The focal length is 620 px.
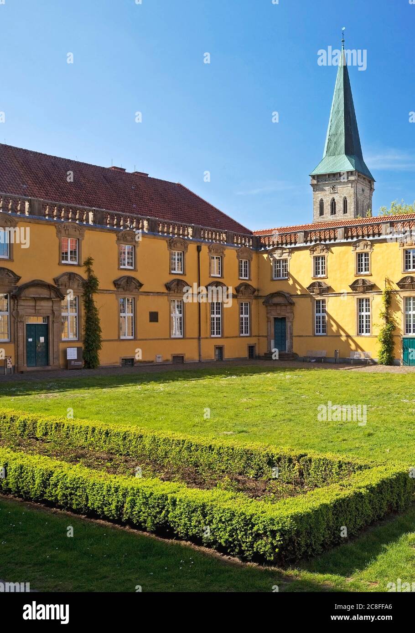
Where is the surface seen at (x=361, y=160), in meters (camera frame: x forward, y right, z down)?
(77.19, 19.08, -19.37)

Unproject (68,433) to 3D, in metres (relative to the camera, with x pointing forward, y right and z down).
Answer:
(12.27, -2.74, 2.31)

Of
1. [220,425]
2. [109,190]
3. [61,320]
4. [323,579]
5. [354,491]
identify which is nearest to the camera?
[323,579]

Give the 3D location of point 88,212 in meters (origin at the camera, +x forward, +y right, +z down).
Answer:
(30.25, -5.76, -5.05)

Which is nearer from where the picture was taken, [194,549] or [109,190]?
[194,549]

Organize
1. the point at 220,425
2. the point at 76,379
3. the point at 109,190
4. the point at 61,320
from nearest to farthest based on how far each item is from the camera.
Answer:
the point at 220,425, the point at 76,379, the point at 61,320, the point at 109,190

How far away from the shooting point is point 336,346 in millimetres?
35969

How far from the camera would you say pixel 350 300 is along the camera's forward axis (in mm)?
35250

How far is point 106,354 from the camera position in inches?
1214

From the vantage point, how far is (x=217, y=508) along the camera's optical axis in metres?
7.08

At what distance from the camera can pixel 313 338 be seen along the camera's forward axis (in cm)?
3684

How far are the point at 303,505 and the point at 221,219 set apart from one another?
1358 inches

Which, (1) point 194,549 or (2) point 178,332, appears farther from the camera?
(2) point 178,332

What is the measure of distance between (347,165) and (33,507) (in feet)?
232

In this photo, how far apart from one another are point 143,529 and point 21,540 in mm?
1463

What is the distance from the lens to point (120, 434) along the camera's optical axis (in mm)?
11633

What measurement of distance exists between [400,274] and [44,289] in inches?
724

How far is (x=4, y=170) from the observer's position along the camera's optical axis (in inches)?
1163

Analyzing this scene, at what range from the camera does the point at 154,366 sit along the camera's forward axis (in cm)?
3206

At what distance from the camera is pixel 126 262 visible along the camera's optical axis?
3212 cm

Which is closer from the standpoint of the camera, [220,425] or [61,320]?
[220,425]

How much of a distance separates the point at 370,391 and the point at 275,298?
1846 centimetres

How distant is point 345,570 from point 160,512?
7.44 feet
